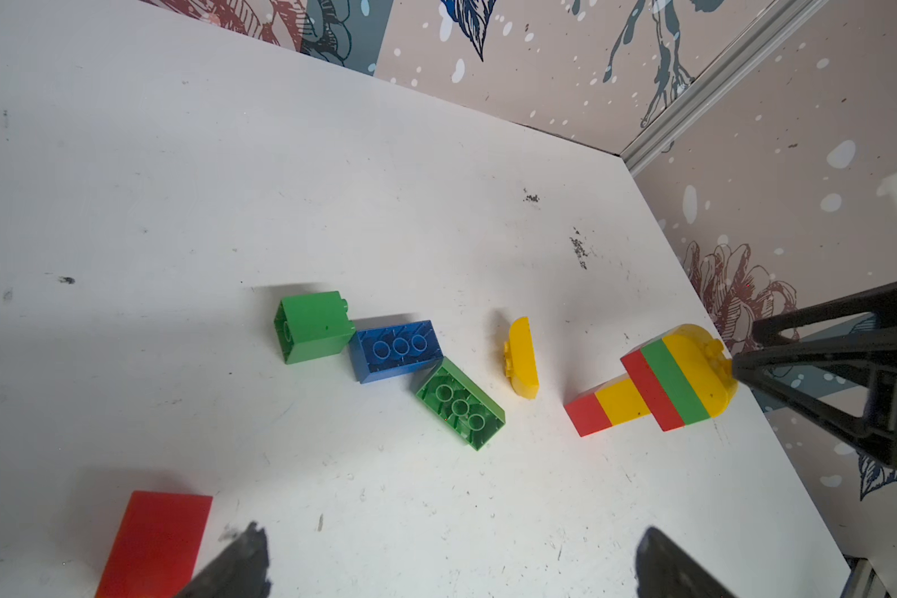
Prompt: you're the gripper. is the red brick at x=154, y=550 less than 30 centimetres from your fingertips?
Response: yes

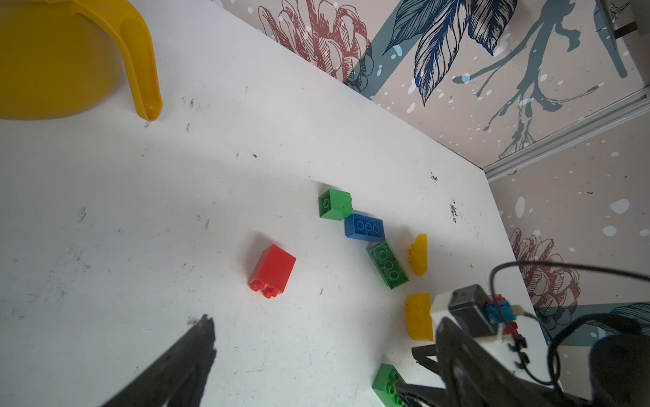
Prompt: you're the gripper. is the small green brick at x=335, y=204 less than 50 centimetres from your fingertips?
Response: yes

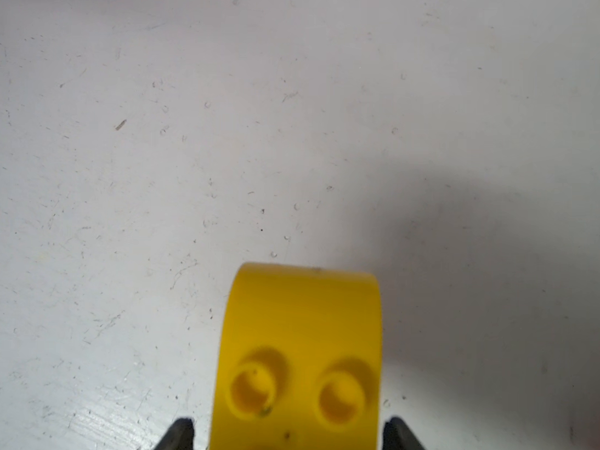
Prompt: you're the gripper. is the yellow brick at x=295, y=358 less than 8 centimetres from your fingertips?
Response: yes

